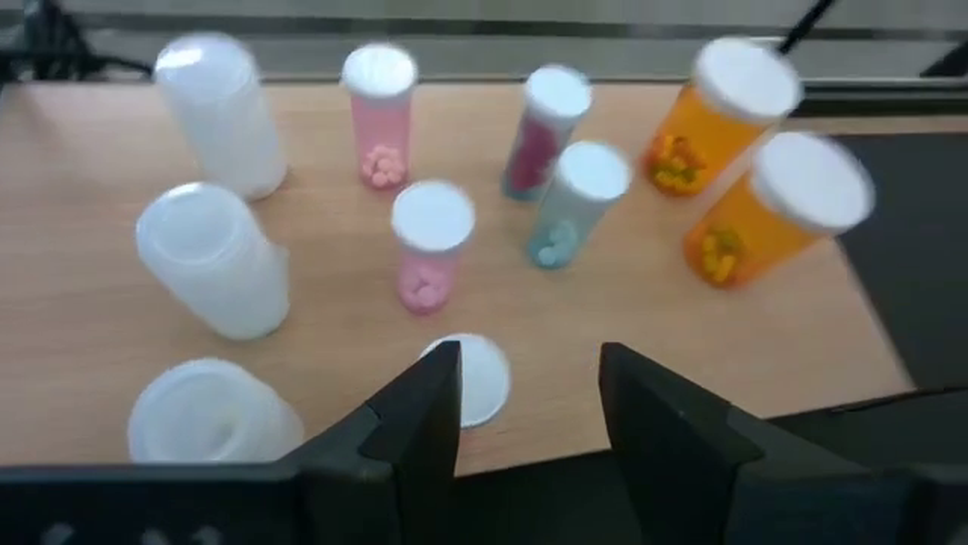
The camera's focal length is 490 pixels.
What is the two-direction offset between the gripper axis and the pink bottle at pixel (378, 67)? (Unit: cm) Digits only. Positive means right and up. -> [-5, 7]
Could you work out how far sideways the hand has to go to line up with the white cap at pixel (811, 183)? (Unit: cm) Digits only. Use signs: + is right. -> 11
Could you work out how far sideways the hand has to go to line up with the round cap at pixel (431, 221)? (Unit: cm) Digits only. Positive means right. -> -3
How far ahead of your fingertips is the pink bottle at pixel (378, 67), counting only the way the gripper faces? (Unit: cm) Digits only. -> 10
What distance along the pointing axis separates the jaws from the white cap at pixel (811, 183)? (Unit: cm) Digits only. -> 9
